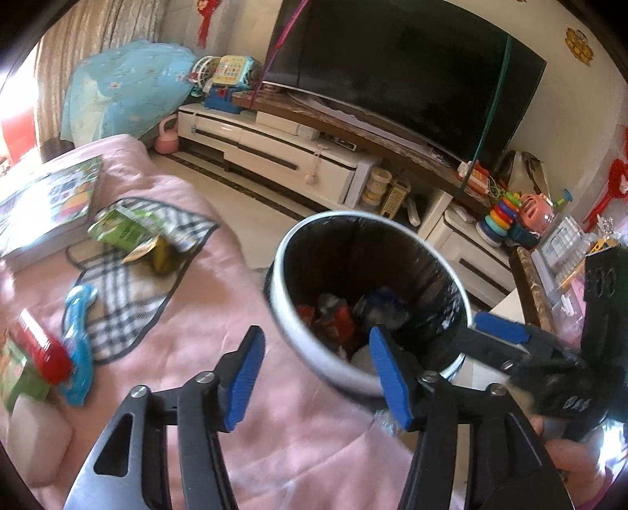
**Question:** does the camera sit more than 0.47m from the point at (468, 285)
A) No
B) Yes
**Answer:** B

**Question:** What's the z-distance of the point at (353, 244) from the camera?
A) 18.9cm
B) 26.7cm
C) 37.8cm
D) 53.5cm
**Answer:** B

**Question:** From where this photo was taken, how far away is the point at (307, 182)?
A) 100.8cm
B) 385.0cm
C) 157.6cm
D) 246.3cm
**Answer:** A

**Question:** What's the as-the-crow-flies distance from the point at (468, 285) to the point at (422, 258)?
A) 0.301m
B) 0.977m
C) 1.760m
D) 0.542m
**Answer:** B

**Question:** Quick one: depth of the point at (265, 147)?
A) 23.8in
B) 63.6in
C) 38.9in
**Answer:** C

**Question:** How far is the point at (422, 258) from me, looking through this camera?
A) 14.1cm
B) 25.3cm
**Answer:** B

